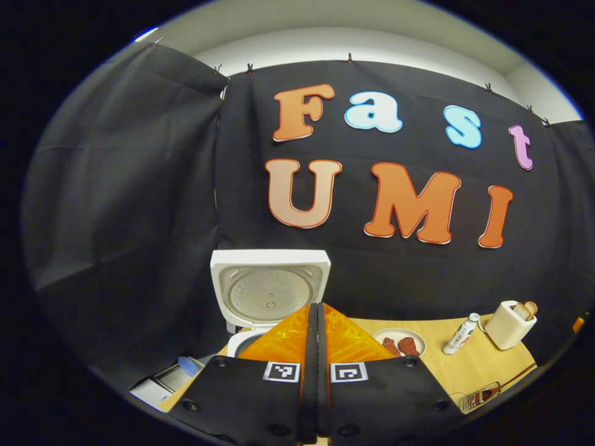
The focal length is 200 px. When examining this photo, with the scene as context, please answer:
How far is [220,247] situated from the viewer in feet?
3.133

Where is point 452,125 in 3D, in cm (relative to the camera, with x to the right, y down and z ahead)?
(62.5, -47.0, 53.4)

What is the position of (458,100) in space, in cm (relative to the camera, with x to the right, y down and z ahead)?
(70.5, -64.5, 49.1)

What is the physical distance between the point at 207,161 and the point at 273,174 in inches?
13.83

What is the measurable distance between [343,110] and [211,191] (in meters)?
0.727

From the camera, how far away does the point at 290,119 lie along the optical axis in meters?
0.747

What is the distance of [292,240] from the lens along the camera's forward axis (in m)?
0.826

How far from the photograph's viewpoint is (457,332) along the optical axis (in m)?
0.367

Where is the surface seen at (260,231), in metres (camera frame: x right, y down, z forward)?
(-0.173, 0.047, 0.912)

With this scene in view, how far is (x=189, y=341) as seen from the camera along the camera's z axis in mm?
714

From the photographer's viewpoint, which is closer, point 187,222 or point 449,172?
point 449,172

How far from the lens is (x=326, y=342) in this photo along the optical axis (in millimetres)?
90

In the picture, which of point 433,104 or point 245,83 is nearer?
point 433,104

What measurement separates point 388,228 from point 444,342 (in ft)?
1.853

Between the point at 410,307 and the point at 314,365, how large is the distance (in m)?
0.845

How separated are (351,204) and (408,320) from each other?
2.139 feet

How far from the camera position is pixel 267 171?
2.719 ft

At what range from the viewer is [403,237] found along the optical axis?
2.196 ft

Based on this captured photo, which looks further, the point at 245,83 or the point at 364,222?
the point at 245,83

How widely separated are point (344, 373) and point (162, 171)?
2.698ft

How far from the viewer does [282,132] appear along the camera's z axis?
2.512ft
